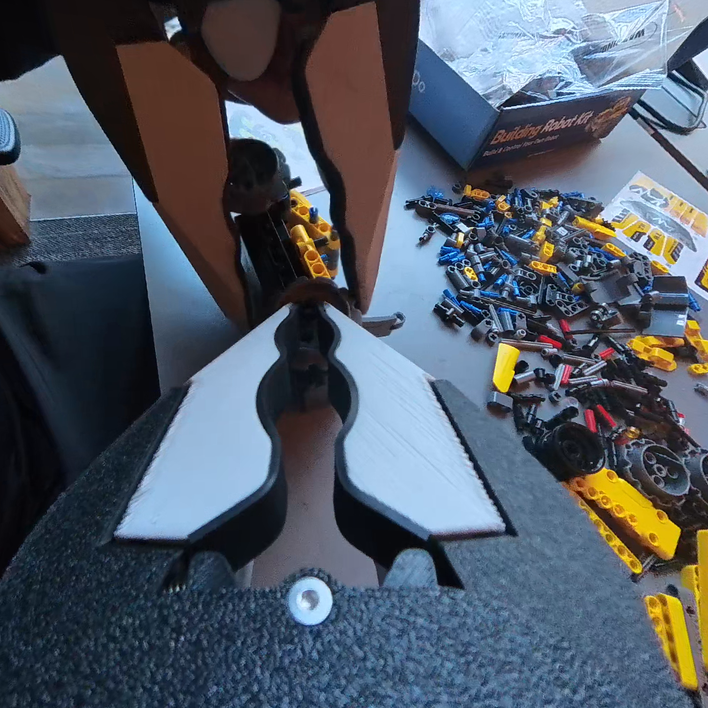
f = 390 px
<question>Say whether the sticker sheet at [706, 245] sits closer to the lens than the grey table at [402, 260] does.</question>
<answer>no</answer>
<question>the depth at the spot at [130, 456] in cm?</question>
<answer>approx. 7.2 cm</answer>
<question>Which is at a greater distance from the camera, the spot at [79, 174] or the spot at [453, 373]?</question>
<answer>the spot at [79, 174]</answer>
